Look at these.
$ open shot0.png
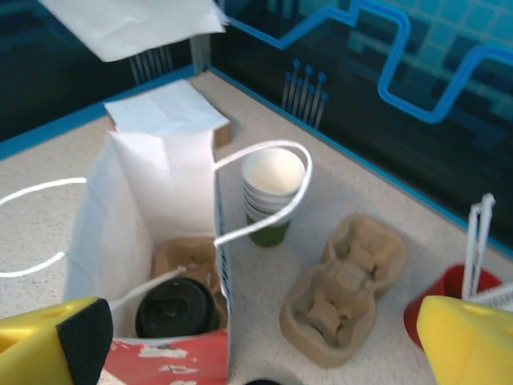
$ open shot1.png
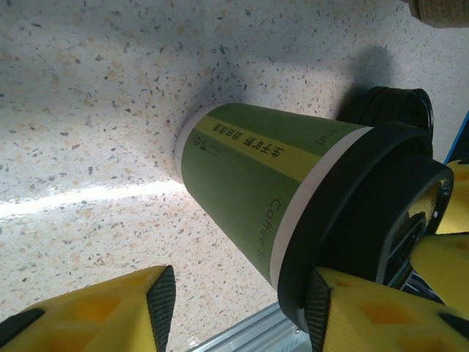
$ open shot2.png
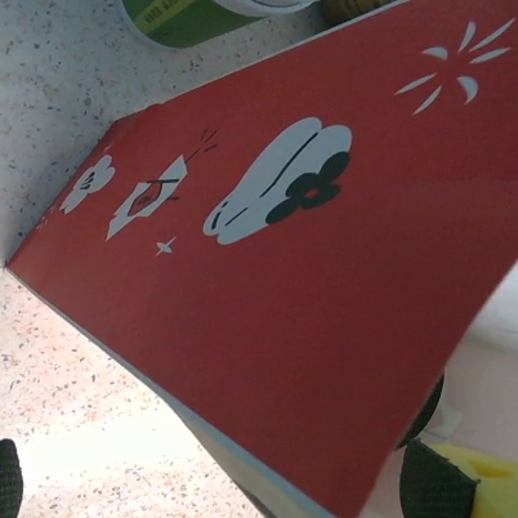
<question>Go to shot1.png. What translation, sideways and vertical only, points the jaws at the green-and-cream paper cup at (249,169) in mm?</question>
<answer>That's 4 mm right and 25 mm up.</answer>
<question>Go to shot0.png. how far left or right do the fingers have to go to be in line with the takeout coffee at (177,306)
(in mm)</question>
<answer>For the takeout coffee at (177,306): 90 mm left.</answer>
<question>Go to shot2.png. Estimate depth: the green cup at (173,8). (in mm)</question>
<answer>Close to 248 mm.</answer>
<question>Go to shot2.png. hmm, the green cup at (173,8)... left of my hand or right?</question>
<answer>The answer is left.</answer>
